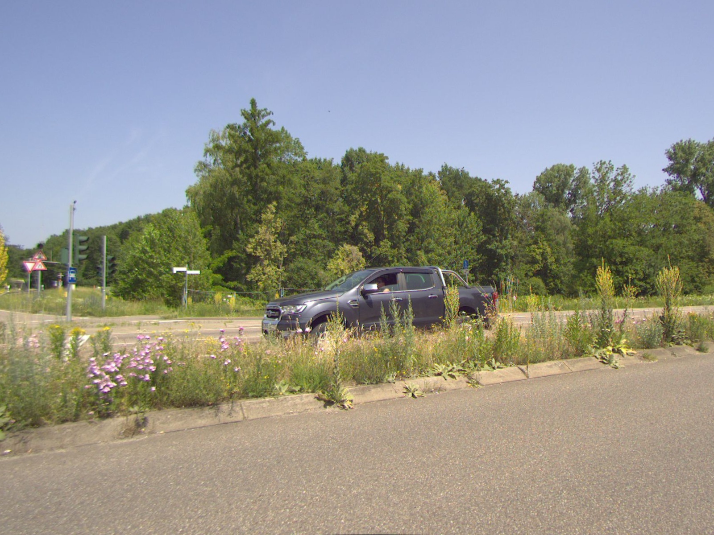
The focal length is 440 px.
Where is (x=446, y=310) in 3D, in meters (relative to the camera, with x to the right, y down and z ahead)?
(1.58, 0.71, 7.61)

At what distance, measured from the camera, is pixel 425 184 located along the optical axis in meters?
57.1

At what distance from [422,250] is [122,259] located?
113 feet

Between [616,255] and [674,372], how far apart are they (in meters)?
50.7

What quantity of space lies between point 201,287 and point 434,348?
32912mm

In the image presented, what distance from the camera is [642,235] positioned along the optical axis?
181 feet

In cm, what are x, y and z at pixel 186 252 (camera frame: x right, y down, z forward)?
(-1276, -109, 3373)

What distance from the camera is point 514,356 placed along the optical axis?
6709mm

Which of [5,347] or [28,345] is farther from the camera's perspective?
[28,345]

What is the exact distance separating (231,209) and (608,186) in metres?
46.2

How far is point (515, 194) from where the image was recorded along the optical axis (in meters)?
77.7

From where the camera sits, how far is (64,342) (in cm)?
491

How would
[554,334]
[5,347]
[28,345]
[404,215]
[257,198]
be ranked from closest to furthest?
[5,347], [28,345], [554,334], [257,198], [404,215]

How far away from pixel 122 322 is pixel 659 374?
15993mm

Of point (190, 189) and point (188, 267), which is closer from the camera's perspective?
point (188, 267)

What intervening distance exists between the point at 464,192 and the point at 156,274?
52558mm

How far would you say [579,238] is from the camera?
54.9 meters

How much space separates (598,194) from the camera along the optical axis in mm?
51098

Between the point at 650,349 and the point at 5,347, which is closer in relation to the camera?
the point at 5,347

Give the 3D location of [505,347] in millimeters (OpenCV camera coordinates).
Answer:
(2297, 1185, 6693)

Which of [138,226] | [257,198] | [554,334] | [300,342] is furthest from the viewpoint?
[257,198]

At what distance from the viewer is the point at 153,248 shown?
3505cm

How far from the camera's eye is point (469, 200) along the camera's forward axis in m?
73.7
